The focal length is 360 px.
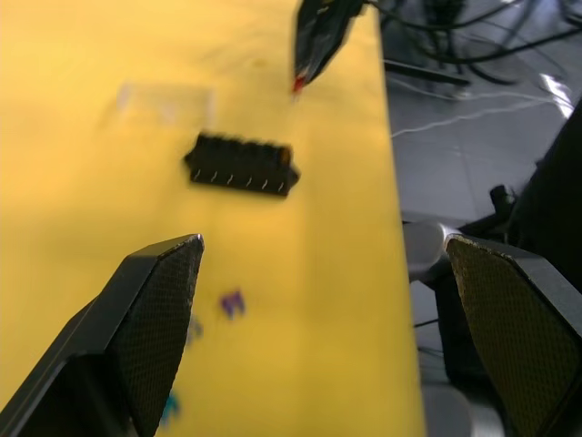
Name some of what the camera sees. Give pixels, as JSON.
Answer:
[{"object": "clear cover", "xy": [163, 99]}]

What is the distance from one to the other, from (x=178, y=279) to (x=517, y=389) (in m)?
0.076

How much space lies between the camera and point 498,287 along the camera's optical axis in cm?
7.7

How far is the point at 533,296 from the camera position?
6.7cm

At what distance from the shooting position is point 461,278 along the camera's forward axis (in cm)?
9.3

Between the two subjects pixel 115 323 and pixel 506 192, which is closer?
pixel 115 323

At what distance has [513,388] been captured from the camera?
0.241 feet

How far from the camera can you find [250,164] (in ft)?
1.005

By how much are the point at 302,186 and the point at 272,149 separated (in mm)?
49

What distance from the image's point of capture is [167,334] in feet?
0.249

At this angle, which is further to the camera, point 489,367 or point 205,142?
point 205,142

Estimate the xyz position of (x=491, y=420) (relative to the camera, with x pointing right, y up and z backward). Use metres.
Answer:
(0.209, -0.207, -0.362)

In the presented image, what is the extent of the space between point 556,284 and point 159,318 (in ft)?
0.253

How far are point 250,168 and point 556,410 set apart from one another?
0.268m

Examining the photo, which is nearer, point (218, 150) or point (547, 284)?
point (547, 284)

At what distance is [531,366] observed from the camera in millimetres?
67

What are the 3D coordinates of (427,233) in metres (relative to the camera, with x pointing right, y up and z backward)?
(0.212, -0.023, -0.545)

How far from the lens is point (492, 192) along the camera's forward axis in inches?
26.56
